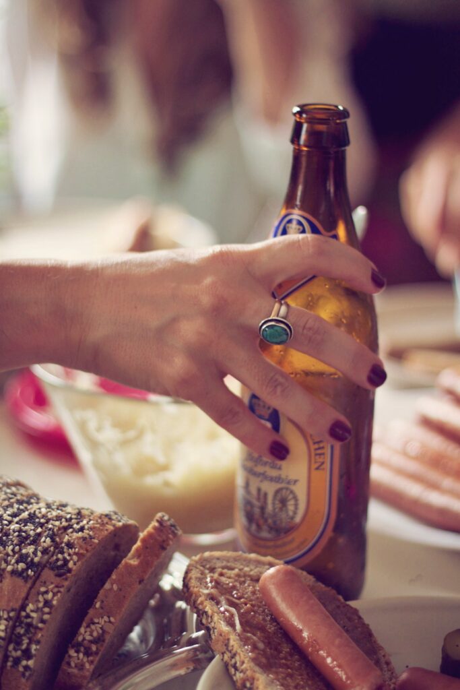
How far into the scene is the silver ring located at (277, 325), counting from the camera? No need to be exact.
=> 529 mm.
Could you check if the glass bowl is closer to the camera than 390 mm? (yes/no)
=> No.
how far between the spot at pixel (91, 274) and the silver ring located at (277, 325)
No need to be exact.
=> 101 mm.
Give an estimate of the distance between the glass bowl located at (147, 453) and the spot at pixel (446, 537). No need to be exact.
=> 180 mm.
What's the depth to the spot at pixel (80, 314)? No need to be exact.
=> 562 mm.
